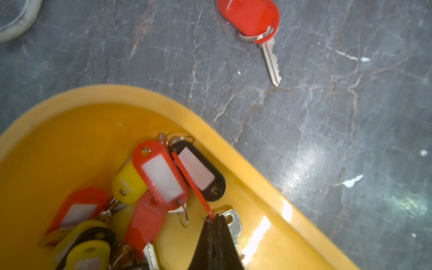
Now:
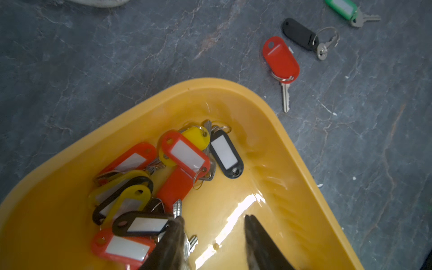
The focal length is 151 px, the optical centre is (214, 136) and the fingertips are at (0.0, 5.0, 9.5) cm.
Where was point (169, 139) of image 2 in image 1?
[120, 172]
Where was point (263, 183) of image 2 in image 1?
[256, 199]
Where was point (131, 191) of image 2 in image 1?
[79, 251]
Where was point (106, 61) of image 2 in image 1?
[36, 100]
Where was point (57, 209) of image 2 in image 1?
out of view
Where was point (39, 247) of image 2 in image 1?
out of view
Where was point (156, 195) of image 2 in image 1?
[124, 241]
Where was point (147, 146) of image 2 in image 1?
[86, 192]
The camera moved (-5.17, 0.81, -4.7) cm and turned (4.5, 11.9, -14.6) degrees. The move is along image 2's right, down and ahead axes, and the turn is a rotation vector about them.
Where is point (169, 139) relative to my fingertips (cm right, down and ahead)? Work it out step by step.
Match in image 1: (120, 172)
Lens distortion: small
Corrected for the turn = (120, 172) rotated by (-4.5, -11.9, 14.6) degrees = (57, 158)
Disparity in x = 57 − 169 = -112 px
Pixels from centre = 57 − 214 = -157 px
Depth = (focal length × move right − pixels from centre × move ahead) ÷ disparity = (151 × (-5.17) − (-157) × (-4.7)) ÷ (-112) = (-780.67 − 737.9) ÷ (-112) = -1518.57 ÷ (-112) = 13.6 cm
Right of the camera = (x − centre x) × depth ÷ focal length = (169 − 214) × 13.6 ÷ 151 = -4.1 cm
Down from the camera = (y − centre y) × depth ÷ focal length = (139 − 136) × 13.6 ÷ 151 = 0.3 cm
Offset = (right, down, depth) − fingertips = (-4.1, 0.3, 13.6) − (0.0, 5.0, 9.5) = (-4.1, -4.7, 4.1) cm
Between the fingers? no
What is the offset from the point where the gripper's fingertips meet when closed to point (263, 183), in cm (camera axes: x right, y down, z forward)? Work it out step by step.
Match in image 1: (256, 199)
Lens distortion: small
Corrected for the turn = (256, 199) rotated by (-4.5, -11.9, 14.6) degrees = (206, 216)
Disparity in x = 206 − 263 = -57 px
Pixels from centre = 206 − 214 = -8 px
Depth = (focal length × move right − pixels from centre × move ahead) ÷ disparity = (151 × (-5.17) − (-8) × (-4.7)) ÷ (-57) = (-780.67 − 37.6) ÷ (-57) = -818.27 ÷ (-57) = 14.4 cm
Right of the camera ≈ 4.7 cm
Down from the camera ≈ 4.2 cm
Offset = (right, down, depth) − fingertips = (4.7, 4.2, 14.4) − (0.0, 5.0, 9.5) = (4.7, -0.8, 4.9) cm
Between the fingers? no
